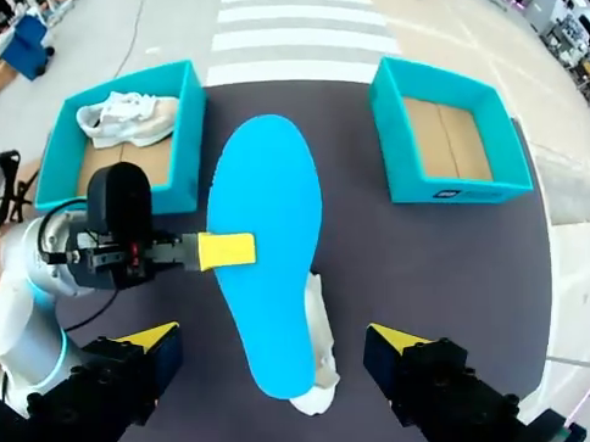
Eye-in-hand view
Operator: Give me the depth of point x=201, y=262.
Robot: Roughly 0.165 meters.
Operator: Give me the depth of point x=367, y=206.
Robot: Roughly 0.522 meters.
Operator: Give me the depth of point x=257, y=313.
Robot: Roughly 0.191 meters.
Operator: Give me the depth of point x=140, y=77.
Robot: Roughly 0.423 meters.
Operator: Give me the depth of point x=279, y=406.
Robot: Roughly 0.424 meters.
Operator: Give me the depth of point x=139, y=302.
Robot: Roughly 0.450 meters.
